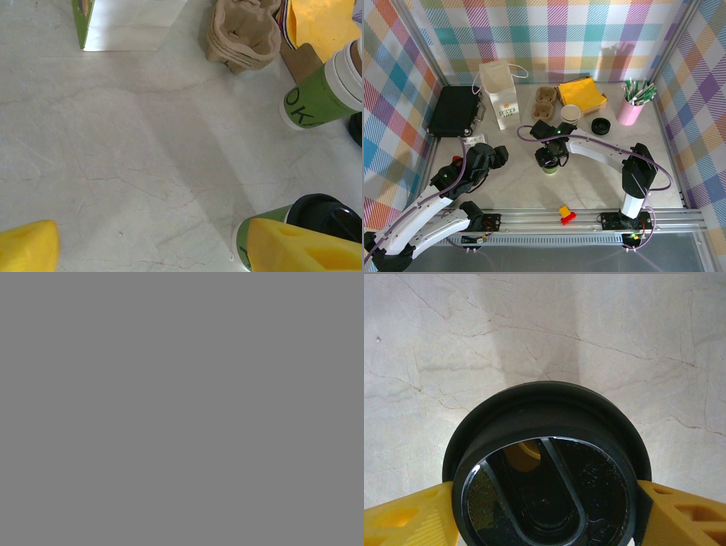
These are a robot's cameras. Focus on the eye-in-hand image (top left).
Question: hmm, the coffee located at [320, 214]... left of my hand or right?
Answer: Going by the photo, right.

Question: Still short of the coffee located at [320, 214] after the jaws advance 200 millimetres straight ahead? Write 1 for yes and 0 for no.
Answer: 0

